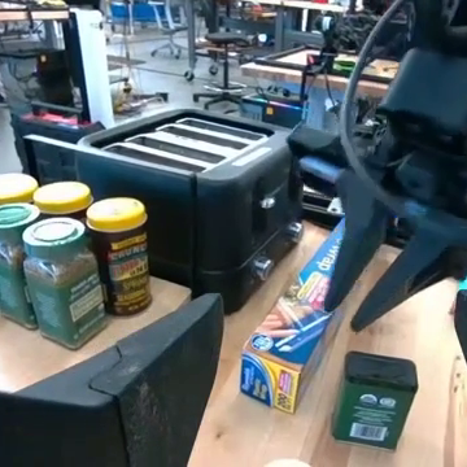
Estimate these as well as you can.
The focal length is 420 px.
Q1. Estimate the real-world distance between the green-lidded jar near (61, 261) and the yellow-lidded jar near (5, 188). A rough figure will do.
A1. Roughly 5 in.

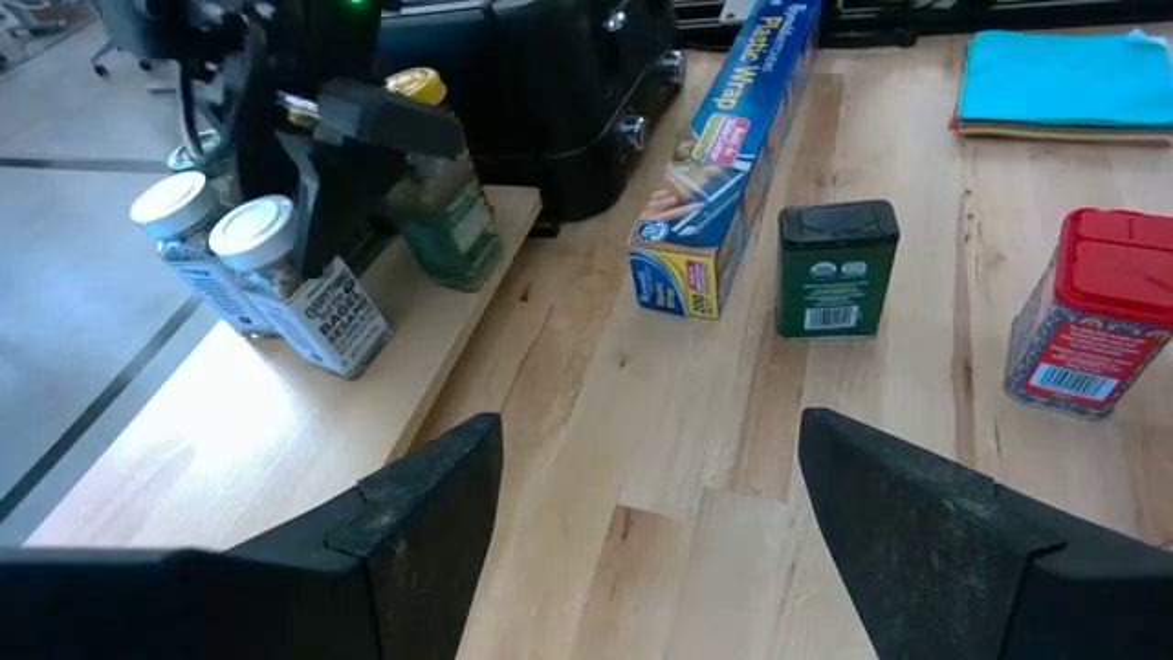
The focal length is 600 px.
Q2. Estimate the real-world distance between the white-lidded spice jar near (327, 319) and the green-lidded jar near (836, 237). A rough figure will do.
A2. Roughly 11 in.

